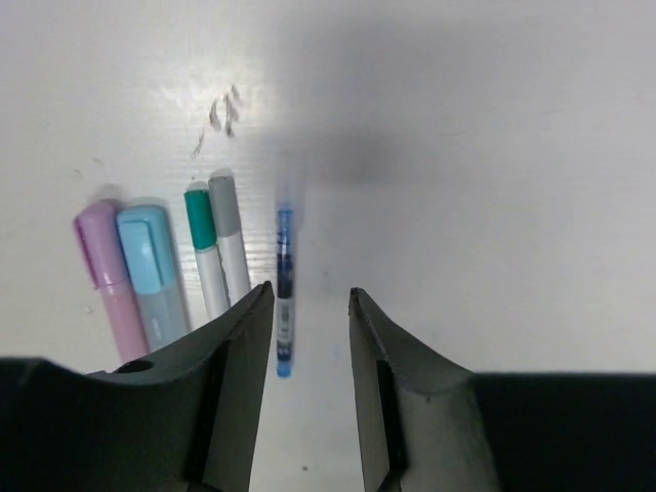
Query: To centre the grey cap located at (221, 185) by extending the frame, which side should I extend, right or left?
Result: left
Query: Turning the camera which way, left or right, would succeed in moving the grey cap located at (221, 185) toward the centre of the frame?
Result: left
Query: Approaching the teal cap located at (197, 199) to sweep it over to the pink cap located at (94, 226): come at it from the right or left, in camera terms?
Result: right
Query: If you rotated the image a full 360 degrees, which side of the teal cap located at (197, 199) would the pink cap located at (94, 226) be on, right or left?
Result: left
